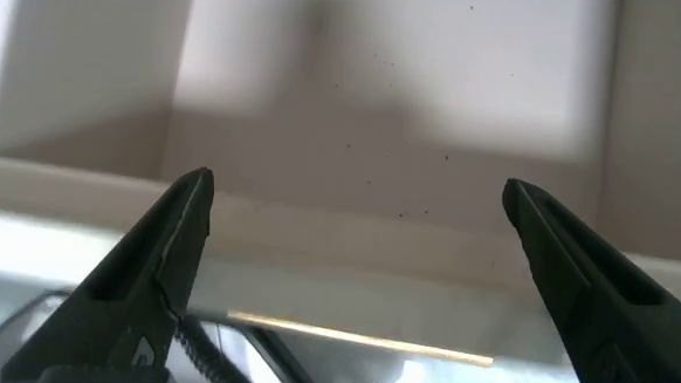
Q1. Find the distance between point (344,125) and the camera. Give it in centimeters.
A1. 25.5

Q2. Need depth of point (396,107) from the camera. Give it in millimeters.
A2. 260

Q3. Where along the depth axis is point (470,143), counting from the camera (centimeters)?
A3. 25.7

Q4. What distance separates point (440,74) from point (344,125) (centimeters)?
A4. 7.7

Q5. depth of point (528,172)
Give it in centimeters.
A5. 25.3

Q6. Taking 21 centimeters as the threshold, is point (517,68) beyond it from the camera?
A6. Yep.

